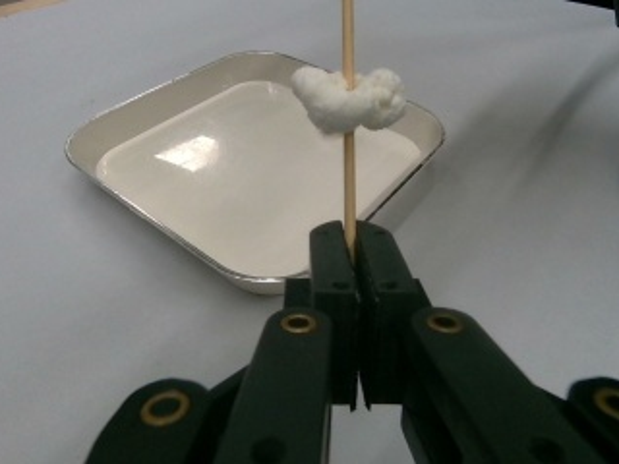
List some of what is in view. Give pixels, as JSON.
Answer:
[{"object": "white metal tray", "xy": [134, 95]}, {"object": "thin wooden skewer", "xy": [349, 182]}]

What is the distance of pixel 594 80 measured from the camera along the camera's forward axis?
30.7cm

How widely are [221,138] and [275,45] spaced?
0.445ft

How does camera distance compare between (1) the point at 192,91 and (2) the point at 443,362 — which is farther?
(1) the point at 192,91

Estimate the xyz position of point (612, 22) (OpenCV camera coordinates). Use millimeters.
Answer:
(280, -194, 389)

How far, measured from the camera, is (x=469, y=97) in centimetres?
28.4

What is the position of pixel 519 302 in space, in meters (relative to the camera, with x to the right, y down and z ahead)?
(0.084, 0.028, 0.169)

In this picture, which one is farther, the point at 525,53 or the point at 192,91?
the point at 525,53

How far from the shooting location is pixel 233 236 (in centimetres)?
18.4

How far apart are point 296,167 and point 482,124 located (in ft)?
0.41

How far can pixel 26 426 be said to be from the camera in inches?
5.04

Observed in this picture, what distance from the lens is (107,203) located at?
7.80 inches

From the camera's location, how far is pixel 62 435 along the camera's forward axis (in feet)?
0.42

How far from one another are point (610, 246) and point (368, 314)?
16.9 cm

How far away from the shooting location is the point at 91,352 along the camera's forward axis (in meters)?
0.15

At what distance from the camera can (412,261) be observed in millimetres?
181

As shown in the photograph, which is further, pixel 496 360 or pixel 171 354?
pixel 171 354

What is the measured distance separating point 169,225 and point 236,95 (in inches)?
4.66
